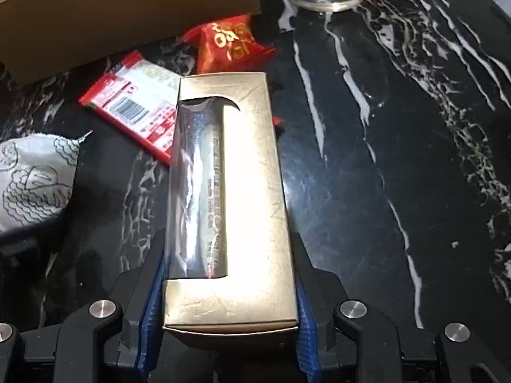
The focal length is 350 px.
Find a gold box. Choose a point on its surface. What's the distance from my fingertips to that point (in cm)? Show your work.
Where the fingertips would meet: pixel (231, 245), depth: about 12.9 cm
Gold box: pixel (250, 301), depth: about 8.4 cm
Forward = object depth - fingertip depth = 8.4 - 12.9 = -4.5 cm
Right of the fingertips: about 0.4 cm
Down from the fingertips: about 0.3 cm
Straight-line distance = sqrt(forward^2 + right^2 + down^2) = sqrt((-4.5)^2 + 0.4^2 + 0.3^2) = 4.5 cm
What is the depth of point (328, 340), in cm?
6.8
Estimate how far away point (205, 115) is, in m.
0.130
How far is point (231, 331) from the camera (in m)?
0.081
